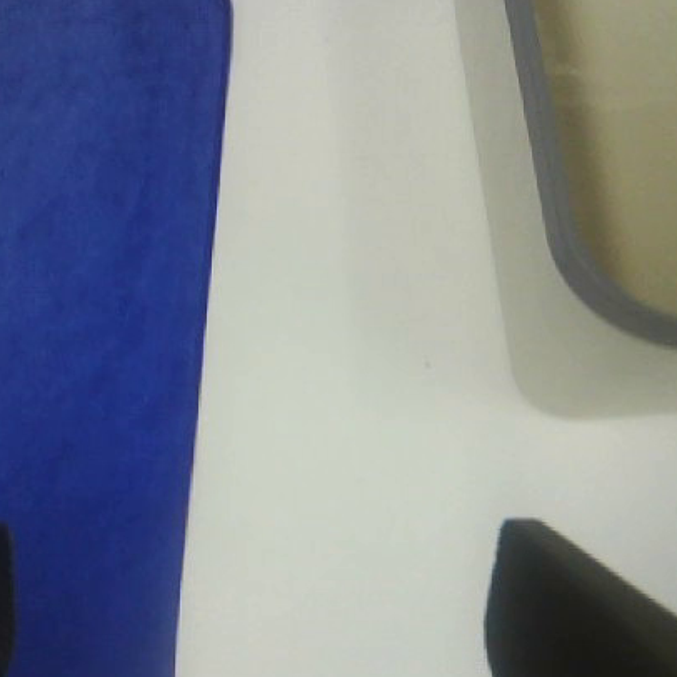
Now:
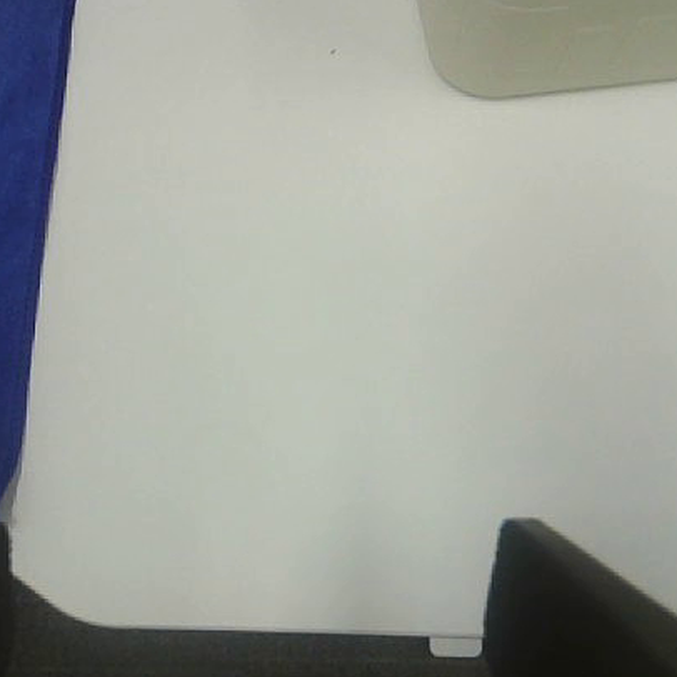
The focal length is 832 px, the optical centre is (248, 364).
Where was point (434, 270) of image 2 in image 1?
hidden
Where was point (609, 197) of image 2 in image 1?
[671, 518]
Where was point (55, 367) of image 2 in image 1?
[199, 653]
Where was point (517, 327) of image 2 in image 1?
hidden
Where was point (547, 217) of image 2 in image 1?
[615, 534]
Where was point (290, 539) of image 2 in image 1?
out of view
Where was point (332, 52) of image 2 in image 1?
[426, 365]
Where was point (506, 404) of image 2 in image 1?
out of view
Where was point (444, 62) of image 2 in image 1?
[525, 390]
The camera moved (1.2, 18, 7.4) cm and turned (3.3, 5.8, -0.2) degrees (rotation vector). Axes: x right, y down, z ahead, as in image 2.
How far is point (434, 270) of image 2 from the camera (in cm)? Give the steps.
Same point in image 1: hidden, so can't triangulate
Estimated depth ≈ 36.9 cm
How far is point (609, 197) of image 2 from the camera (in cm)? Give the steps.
Same point in image 1: (671, 518)
Lens distortion: small
Without the rotation = (671, 518) rotated by (-3.3, -5.8, 0.2) degrees = (574, 561)
Shift in y = 561 − 197 = 364 px
Pixels from centre = 561 − 364 = 197 px
Depth = (focal length × move down − pixels from centre × move ahead) / shift = (832 × 18 − 197 × 7.4) / 364 = (14976 − 1457.8) / 364 = 13518.2 / 364 = 37.1 cm
